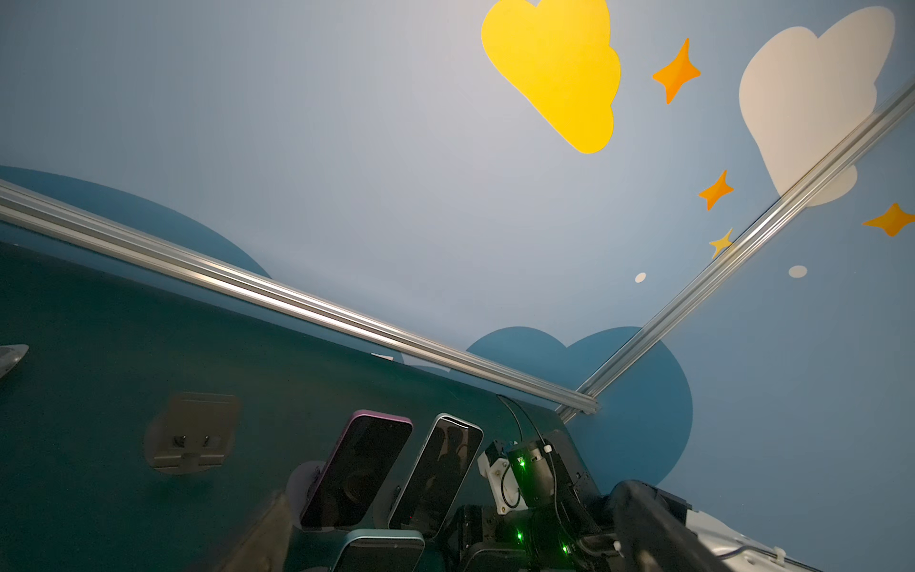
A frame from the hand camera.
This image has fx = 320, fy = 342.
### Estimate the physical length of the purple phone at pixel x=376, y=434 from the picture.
Approximately 14.3 centimetres.

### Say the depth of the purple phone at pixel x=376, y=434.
Approximately 32.2 centimetres.

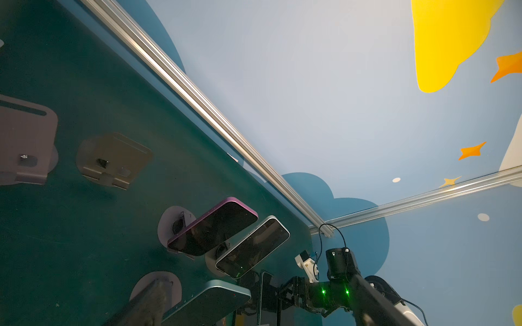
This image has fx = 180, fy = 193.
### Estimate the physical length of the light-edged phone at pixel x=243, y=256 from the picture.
Approximately 14.1 centimetres.

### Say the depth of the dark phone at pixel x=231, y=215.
Approximately 26.8 centimetres.

